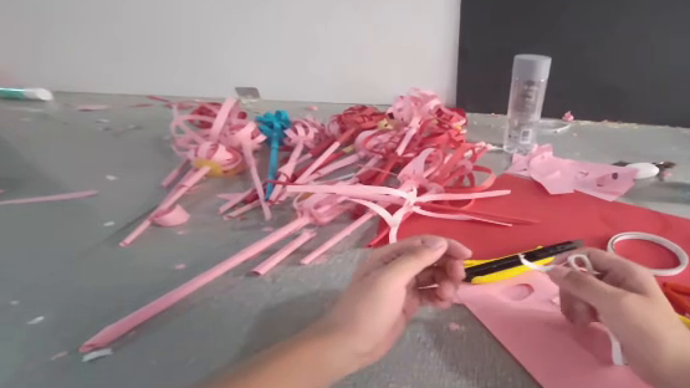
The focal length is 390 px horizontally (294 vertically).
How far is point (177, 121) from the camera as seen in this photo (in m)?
0.816

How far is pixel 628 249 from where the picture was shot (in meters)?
0.371

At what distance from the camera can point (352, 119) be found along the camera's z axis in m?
0.724

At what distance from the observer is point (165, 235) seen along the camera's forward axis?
563mm

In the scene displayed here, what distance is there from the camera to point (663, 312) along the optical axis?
0.632 feet

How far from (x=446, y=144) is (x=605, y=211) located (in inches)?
10.72

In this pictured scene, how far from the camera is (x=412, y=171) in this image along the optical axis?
0.558 metres

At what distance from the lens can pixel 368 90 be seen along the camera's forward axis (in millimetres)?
947

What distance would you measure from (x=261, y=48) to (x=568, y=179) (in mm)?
771

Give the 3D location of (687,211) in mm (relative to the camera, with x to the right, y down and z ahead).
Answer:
(462, 22, 427)

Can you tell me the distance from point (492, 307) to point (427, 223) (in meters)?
0.189

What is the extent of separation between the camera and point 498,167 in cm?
64.1

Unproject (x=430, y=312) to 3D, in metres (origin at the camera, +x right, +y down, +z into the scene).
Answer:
(0.075, 0.147, 0.353)

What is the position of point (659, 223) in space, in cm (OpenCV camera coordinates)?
(39.7, 4.3, 41.0)

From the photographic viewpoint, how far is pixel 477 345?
306 mm
